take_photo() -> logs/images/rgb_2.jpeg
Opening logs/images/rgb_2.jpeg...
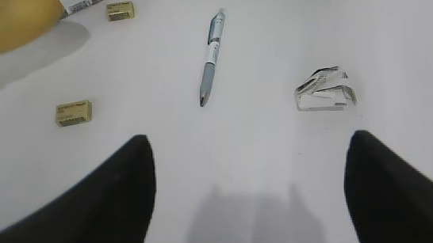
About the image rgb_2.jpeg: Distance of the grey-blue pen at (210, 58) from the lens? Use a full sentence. The grey-blue pen at (210, 58) sits 42.9 cm from the camera.
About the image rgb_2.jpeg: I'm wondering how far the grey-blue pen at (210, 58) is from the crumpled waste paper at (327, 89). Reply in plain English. Straight-line distance, the crumpled waste paper at (327, 89) to the grey-blue pen at (210, 58): 13.1 cm.
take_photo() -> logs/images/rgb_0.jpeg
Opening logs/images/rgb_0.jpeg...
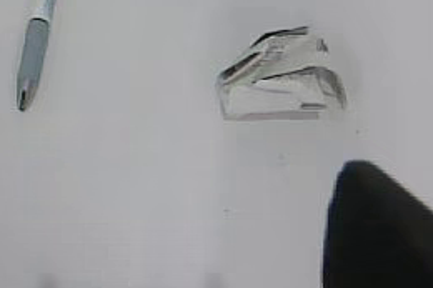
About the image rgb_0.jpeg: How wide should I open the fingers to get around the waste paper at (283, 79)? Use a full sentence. The width of the waste paper at (283, 79) is 5.6 cm.
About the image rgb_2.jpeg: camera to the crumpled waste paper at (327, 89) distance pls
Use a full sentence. The crumpled waste paper at (327, 89) sits 40.4 cm from the camera.
